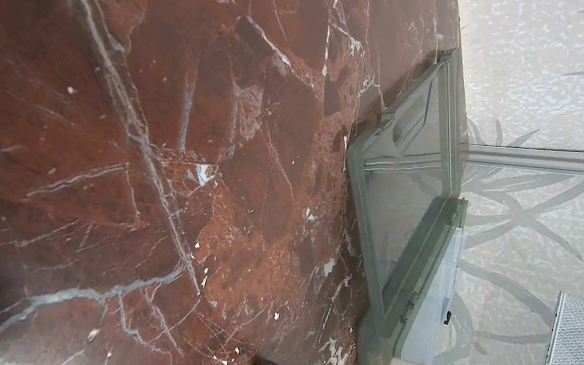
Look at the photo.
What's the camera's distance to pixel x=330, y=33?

Pixel x=330, y=33 sits about 23.7 centimetres away.

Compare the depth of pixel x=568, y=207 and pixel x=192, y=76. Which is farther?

Pixel x=568, y=207 lies farther out.

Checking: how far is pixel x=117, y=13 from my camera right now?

It's 11.2 centimetres away.

